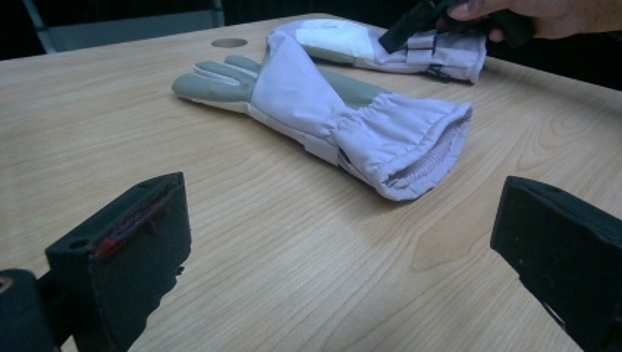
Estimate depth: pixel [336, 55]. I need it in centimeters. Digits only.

36.6

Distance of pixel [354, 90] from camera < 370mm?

yes

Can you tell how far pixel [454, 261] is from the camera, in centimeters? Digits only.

15.9

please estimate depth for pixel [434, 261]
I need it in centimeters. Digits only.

15.8

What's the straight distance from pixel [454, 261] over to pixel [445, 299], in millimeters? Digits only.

24

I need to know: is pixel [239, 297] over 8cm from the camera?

yes

